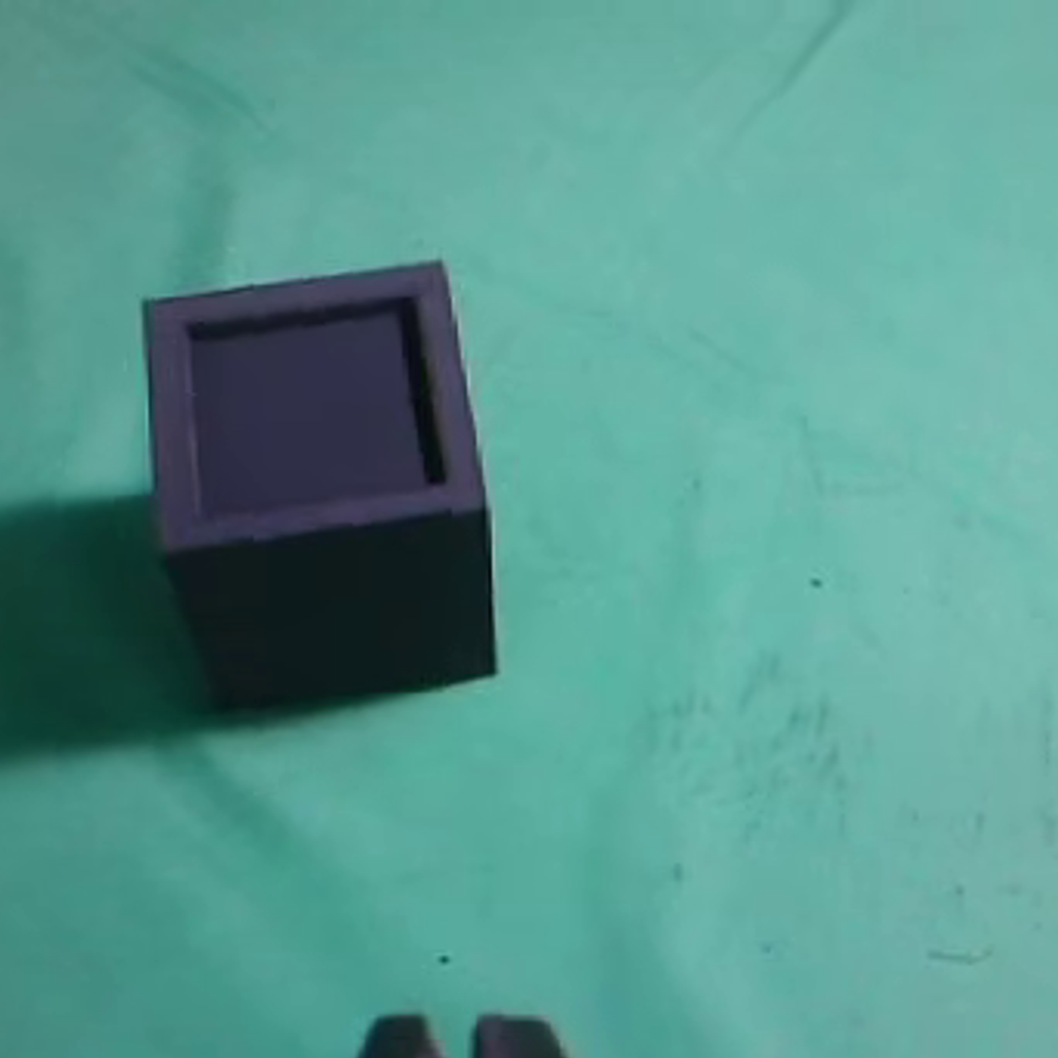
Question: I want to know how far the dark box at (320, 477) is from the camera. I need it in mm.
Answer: approximately 376mm

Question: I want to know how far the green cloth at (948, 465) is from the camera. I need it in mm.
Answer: approximately 459mm

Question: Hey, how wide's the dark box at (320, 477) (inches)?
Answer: approximately 3.1in

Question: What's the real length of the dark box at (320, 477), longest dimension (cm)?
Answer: approximately 11.3cm

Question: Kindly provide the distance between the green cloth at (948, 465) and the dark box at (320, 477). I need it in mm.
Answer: approximately 200mm

